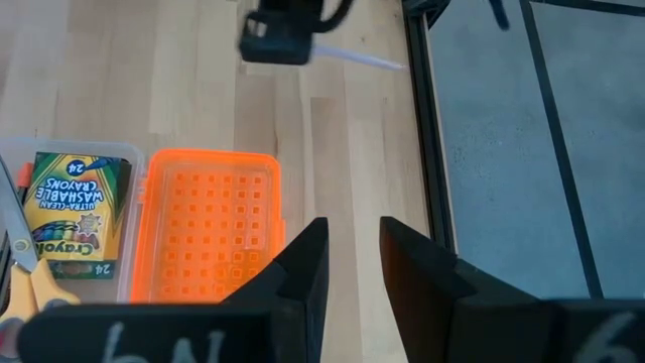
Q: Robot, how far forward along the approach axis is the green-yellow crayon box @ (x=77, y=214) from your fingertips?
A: The green-yellow crayon box @ (x=77, y=214) is 0.167m ahead.
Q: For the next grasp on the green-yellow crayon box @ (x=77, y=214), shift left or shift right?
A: My answer: left.
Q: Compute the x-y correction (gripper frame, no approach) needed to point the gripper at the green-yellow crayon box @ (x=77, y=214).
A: Go 0.230m to the left and 0.075m down.
